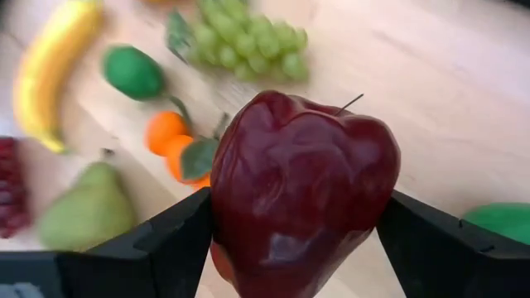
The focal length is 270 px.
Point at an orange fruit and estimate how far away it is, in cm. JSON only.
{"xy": [166, 127], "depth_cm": 24.3}
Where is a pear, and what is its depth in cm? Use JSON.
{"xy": [89, 215], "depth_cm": 23.8}
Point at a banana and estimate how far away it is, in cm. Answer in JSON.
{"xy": [72, 28], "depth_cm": 31.2}
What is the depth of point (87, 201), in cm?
24.3
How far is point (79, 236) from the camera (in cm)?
23.5
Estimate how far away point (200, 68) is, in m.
0.281
